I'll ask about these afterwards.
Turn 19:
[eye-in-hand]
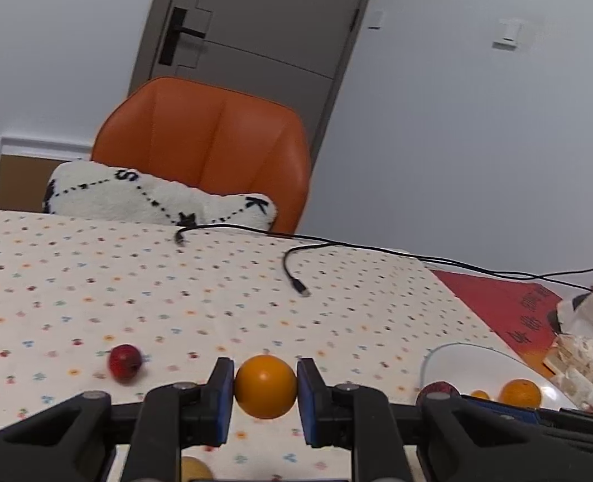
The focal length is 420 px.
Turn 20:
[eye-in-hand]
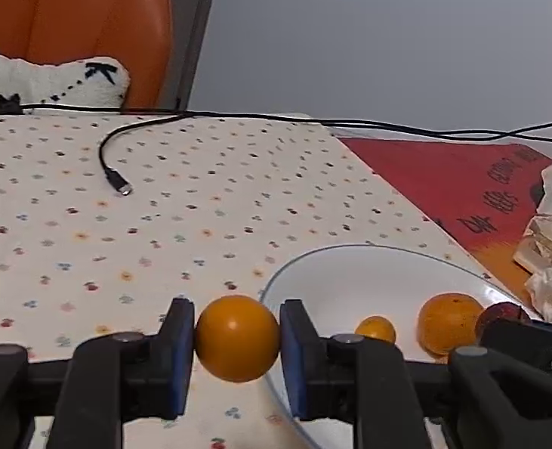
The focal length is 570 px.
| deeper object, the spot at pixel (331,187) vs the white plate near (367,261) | the spot at pixel (331,187) |
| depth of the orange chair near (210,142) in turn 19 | 911 mm |
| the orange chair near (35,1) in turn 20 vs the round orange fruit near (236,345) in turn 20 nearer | the round orange fruit |
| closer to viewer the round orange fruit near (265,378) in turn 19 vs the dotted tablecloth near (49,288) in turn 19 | the round orange fruit |
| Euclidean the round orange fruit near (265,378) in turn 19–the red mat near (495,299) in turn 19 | 635 mm |
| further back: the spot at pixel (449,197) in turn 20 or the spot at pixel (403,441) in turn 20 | the spot at pixel (449,197) in turn 20 |
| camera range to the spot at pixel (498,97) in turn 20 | 969 mm |
